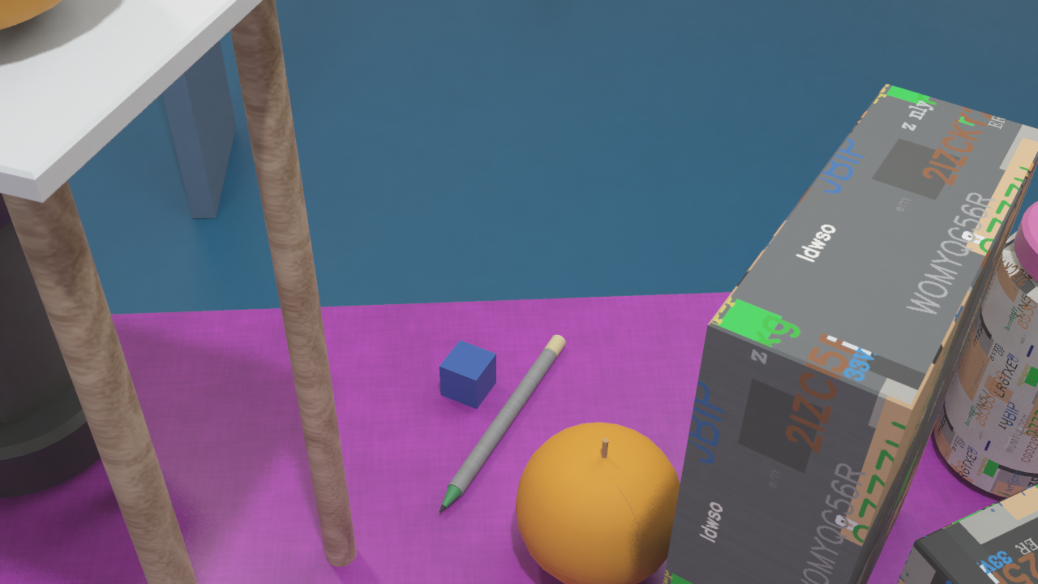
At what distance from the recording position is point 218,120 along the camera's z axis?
1787 millimetres

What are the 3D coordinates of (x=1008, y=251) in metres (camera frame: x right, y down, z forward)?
(0.216, -0.018, 0.488)

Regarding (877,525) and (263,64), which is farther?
(877,525)

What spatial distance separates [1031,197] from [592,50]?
2.738ft

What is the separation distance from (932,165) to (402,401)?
308 mm

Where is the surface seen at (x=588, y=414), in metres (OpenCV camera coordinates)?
(0.036, 0.064, 0.578)

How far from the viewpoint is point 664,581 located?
0.400 metres

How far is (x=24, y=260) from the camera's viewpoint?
493 mm

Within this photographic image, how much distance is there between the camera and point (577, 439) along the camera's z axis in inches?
18.85

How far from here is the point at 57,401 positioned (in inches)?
21.01

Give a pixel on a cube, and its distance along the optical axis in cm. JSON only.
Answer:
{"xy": [468, 374], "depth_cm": 56.8}

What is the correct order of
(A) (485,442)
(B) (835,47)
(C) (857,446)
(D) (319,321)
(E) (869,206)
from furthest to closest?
(B) (835,47)
(A) (485,442)
(D) (319,321)
(E) (869,206)
(C) (857,446)

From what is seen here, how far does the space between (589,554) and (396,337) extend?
0.206 m

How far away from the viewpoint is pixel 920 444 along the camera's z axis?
432 millimetres

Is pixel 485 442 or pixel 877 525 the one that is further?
pixel 485 442

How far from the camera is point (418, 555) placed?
0.512 meters

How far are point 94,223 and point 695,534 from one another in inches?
61.06

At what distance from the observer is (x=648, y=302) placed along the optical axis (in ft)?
2.110
